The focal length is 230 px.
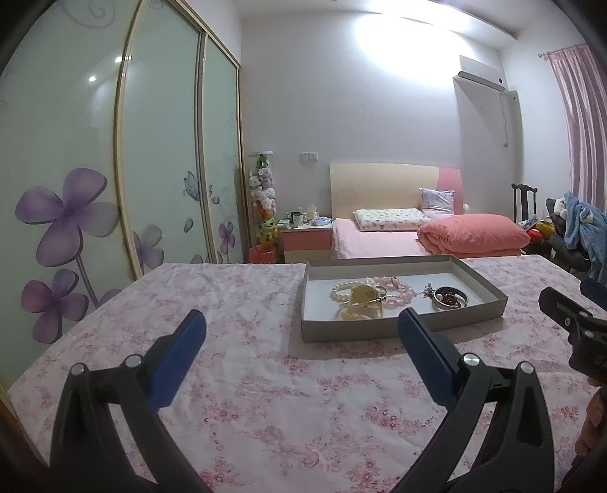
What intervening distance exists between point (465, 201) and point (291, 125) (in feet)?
6.829

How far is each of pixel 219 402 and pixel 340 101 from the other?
2485 millimetres

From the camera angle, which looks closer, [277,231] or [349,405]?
[349,405]

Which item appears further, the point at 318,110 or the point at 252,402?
the point at 318,110

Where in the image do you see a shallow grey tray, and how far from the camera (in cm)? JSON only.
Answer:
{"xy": [383, 331], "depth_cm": 26.8}

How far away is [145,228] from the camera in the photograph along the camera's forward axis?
0.921 metres

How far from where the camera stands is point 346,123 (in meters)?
2.069

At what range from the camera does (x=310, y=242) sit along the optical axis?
2077 mm

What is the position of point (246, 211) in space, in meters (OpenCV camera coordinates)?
(-0.591, -0.376, 2.346)

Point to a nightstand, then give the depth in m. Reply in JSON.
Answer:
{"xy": [304, 243], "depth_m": 2.085}

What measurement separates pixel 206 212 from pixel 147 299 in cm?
126.1

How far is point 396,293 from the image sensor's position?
380 millimetres

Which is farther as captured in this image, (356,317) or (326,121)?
(326,121)

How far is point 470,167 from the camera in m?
2.048

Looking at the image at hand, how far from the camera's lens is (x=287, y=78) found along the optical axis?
1.960 meters

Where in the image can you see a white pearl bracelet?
(340, 291)

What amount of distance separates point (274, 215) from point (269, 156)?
1.998 feet

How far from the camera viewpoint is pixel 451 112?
1.896 metres

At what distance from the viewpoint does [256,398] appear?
0.195 m

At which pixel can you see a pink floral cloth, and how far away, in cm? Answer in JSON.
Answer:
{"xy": [228, 379], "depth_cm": 21.8}

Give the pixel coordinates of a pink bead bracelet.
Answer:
(403, 290)

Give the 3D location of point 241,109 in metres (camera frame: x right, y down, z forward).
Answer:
(-0.652, -1.446, 2.084)

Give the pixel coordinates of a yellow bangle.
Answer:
(362, 302)
